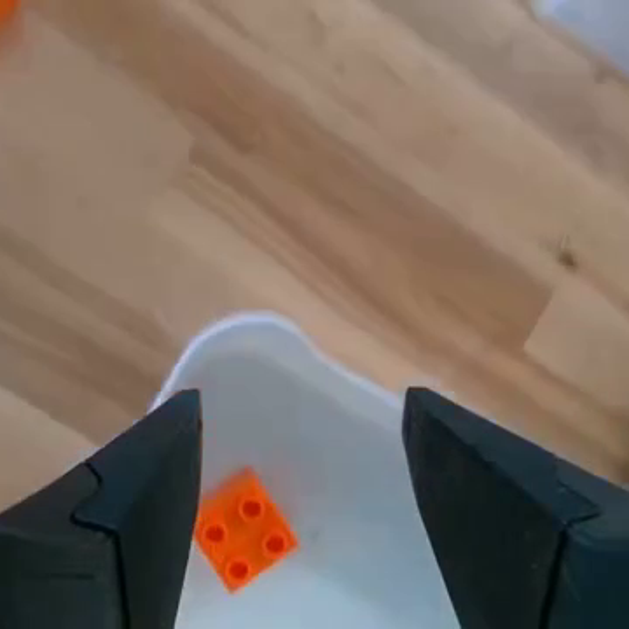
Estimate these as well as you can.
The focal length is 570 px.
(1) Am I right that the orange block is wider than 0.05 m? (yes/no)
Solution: No
